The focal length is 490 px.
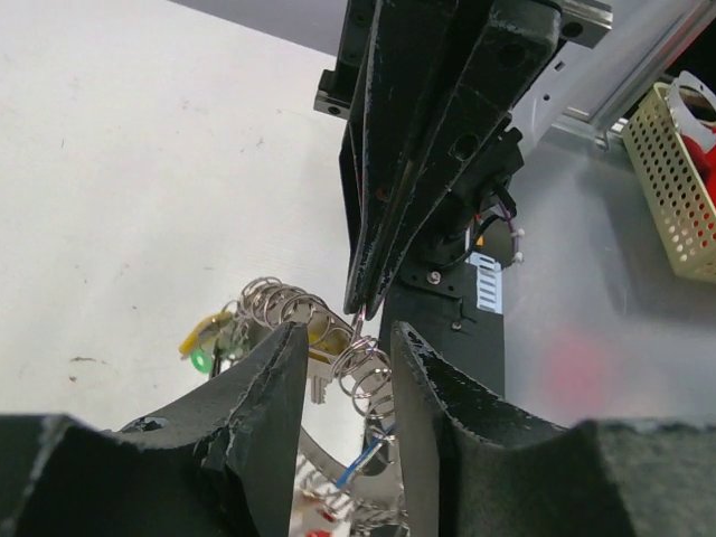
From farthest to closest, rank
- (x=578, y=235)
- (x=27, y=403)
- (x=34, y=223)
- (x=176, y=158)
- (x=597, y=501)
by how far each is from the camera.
(x=578, y=235) > (x=176, y=158) > (x=34, y=223) > (x=27, y=403) > (x=597, y=501)

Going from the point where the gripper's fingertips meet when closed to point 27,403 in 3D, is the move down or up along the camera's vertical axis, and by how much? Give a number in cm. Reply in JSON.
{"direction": "down", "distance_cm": 7.9}

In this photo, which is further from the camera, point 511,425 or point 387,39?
point 387,39

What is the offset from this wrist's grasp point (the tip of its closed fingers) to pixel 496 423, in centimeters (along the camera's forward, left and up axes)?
(-7.6, -2.4, -0.4)

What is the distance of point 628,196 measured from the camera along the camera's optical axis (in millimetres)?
680

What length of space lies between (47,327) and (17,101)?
0.24m

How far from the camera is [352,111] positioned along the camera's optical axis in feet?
0.58

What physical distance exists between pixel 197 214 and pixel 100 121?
5.72 inches

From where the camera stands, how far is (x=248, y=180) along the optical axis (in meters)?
0.50

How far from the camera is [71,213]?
42.5 centimetres

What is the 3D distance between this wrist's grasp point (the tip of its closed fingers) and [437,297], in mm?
351

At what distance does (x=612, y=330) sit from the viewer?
1.780ft

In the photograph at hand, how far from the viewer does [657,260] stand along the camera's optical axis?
2.060 ft

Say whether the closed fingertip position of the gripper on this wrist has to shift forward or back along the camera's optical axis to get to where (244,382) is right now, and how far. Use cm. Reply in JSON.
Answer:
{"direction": "back", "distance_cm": 5.5}

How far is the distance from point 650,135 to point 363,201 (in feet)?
2.15

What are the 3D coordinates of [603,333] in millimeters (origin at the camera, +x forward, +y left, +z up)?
(536, -271, -72)

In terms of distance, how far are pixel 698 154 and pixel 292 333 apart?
26.54 inches

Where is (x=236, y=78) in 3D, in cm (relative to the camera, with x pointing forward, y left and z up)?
(56.9, 14.3, 22.3)

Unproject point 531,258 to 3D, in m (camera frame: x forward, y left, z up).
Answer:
(0.564, -0.201, 0.011)

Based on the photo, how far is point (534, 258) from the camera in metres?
0.56

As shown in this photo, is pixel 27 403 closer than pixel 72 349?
Yes

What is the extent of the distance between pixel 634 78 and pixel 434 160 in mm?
640

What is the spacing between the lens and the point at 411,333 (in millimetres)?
130

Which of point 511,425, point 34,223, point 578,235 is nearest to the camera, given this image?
point 511,425

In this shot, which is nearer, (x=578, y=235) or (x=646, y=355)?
(x=646, y=355)

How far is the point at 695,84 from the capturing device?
2.210 feet

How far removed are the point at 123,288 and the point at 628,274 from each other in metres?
0.56
